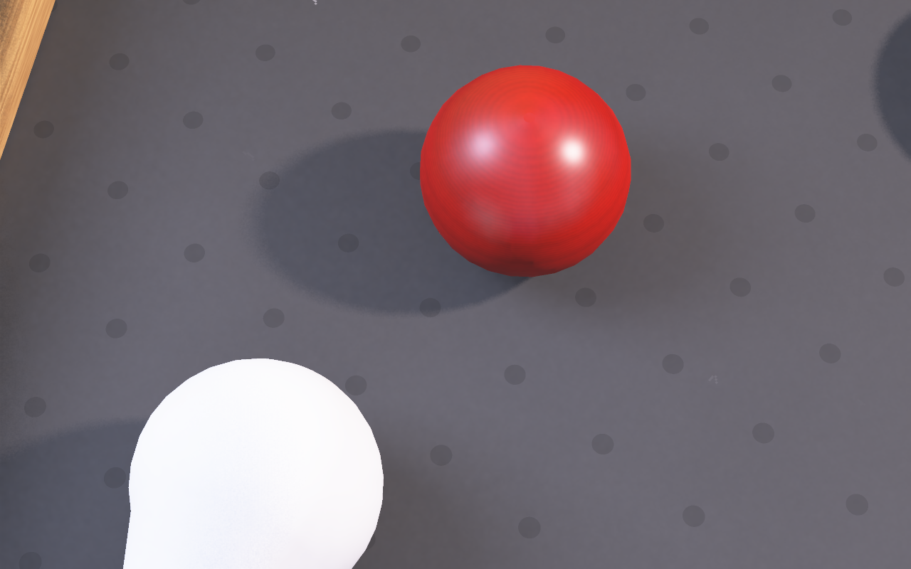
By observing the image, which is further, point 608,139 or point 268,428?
point 608,139

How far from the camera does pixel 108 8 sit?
1.296 ft

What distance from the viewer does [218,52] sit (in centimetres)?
39.0

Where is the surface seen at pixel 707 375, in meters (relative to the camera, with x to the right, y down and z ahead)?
(0.052, 0.019, 0.357)

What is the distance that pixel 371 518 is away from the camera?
31.5cm

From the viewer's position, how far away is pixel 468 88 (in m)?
0.344

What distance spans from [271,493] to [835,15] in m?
0.180

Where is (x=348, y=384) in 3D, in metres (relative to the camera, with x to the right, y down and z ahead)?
(-0.022, 0.020, 0.356)

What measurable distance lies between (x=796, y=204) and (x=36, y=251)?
6.40 inches

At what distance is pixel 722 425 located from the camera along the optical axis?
1.156 feet

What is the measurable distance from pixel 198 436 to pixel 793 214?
143mm

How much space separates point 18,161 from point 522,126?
11.7 centimetres

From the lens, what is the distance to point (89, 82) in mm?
387

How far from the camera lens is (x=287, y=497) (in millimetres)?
300

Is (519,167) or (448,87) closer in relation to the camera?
(519,167)

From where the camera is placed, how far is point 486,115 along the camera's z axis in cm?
33.5

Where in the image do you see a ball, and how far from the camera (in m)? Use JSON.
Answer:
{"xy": [525, 171], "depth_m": 0.331}

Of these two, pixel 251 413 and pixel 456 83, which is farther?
pixel 456 83
